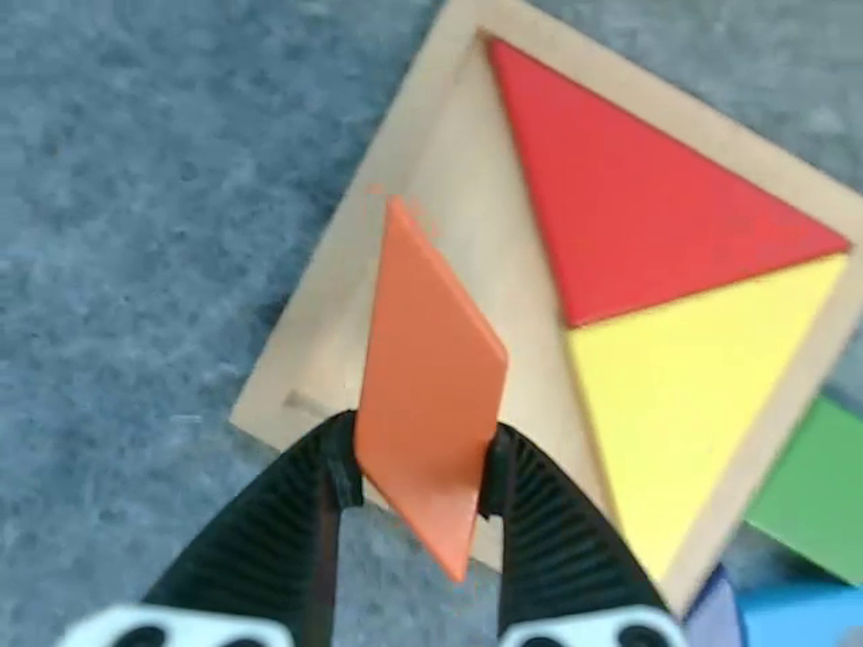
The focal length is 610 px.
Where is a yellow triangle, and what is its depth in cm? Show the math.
Position in the image: (678, 376)
Edge pixels: (593, 324), (752, 418)
Size in pixels = sqrt((752 - 593)**2 + (418 - 324)**2) = 185 px
Real size ~ 4.5 cm
Distance from the camera = focal length * real size / size in pixels = 610 * 4.5 / 185 = 14.8 cm
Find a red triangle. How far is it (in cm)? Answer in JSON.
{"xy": [649, 225], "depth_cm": 14.2}
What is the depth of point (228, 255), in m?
0.154
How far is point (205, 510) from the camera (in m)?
0.160
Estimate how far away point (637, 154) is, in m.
0.141
